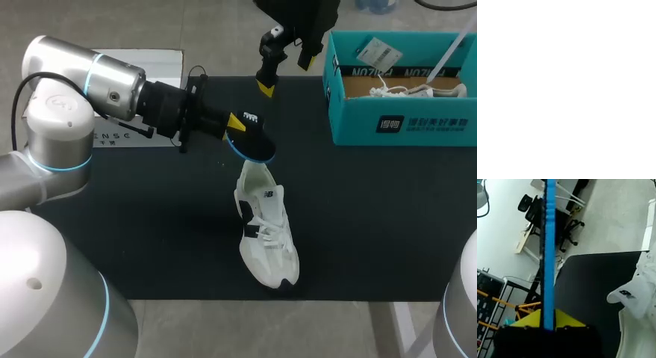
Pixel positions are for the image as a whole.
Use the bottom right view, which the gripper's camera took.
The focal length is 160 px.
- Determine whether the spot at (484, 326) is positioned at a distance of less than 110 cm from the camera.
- no
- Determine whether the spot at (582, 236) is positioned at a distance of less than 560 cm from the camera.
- yes
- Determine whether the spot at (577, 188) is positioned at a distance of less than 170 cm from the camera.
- no
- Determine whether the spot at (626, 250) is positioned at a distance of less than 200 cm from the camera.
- yes
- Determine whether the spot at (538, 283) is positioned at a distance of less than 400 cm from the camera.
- yes
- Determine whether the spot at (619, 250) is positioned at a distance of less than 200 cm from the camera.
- yes
